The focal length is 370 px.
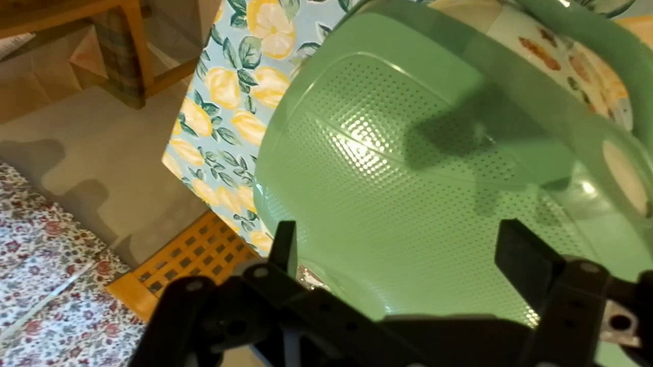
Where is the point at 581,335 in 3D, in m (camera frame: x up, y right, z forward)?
(-0.032, 0.054, 0.081)

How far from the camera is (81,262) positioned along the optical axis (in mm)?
1513

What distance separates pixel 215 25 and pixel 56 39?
3.305ft

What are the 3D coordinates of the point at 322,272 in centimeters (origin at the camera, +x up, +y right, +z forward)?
(-6.6, -0.5, 28.6)

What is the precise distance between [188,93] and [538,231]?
0.625 meters

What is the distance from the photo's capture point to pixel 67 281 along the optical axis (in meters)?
1.466

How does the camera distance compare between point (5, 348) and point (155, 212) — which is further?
point (155, 212)

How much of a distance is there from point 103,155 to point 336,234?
173.8cm

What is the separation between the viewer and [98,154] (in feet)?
5.400

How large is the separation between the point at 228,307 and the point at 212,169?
2.368ft

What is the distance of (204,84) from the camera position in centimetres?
61.8

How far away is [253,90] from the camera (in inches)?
22.11

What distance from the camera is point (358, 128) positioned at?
0.195 meters

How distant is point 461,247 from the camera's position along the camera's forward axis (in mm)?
203

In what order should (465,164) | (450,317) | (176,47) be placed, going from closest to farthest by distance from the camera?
(450,317) < (465,164) < (176,47)

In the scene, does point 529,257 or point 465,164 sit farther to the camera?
point 465,164

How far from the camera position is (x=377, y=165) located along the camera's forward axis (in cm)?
20.0

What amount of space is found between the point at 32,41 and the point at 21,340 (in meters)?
1.030

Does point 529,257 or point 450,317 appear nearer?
point 450,317

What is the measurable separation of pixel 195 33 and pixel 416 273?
1.808 meters

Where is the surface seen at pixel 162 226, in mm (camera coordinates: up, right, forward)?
(-181, -759, 1707)

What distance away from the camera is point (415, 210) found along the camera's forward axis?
0.665 ft

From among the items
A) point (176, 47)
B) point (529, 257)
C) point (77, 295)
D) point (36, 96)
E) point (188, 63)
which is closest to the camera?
point (529, 257)
